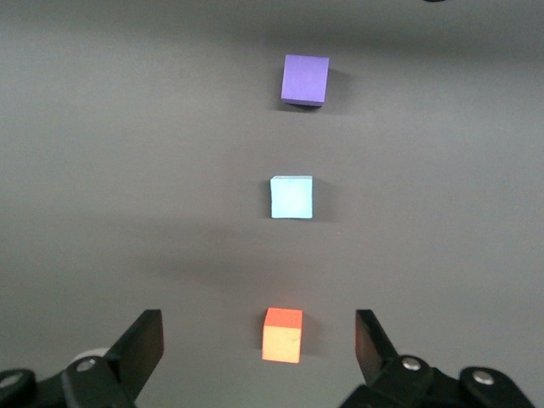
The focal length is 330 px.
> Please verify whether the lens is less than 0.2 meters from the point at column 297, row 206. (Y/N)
N
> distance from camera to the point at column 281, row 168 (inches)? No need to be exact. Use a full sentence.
In camera coordinates, the point at column 281, row 168 has a depth of 22 inches.
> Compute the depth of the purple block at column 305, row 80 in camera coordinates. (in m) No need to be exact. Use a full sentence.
The camera is separated from the purple block at column 305, row 80 by 0.47 meters.
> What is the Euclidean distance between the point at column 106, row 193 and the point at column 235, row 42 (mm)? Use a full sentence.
Going straight from the point at column 106, row 193 to the point at column 235, row 42 covers 341 millimeters.
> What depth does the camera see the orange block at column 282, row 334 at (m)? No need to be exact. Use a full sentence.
In this image, the depth of the orange block at column 282, row 334 is roughly 0.54 meters.
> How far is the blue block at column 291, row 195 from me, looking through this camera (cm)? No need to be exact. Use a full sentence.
The camera is separated from the blue block at column 291, row 195 by 49 centimeters.
